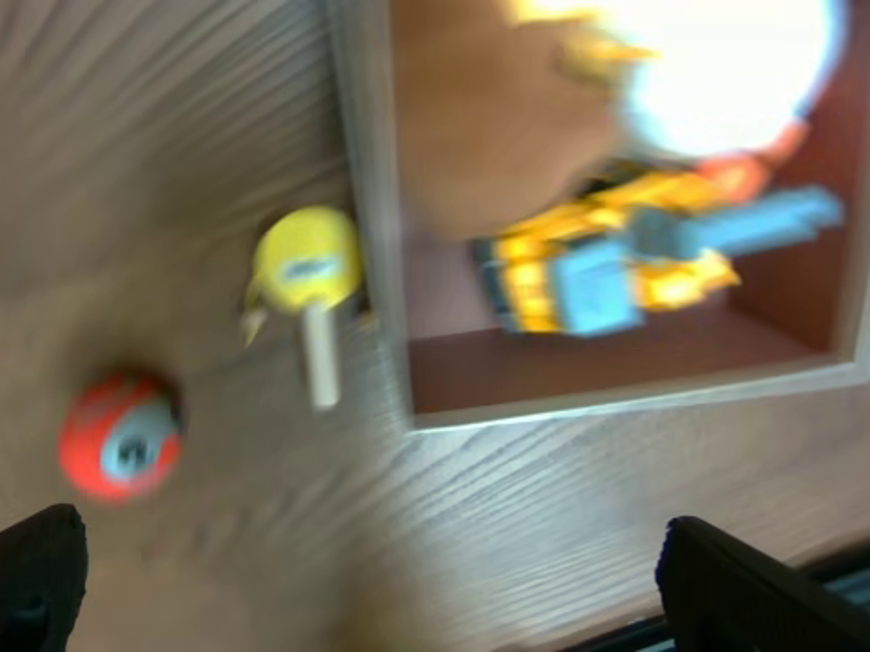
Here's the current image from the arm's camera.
how far forward along the approach axis is the pale yellow disc toy at (307, 261) relative to the finger tips
I need it in millimetres. A rough figure will do. Return JSON. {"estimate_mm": 202}
How far left or right of the fingertips is the pale yellow disc toy at (307, 261) (millimetres)? A rough figure will do. Return JSON. Positive means right. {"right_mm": -33}
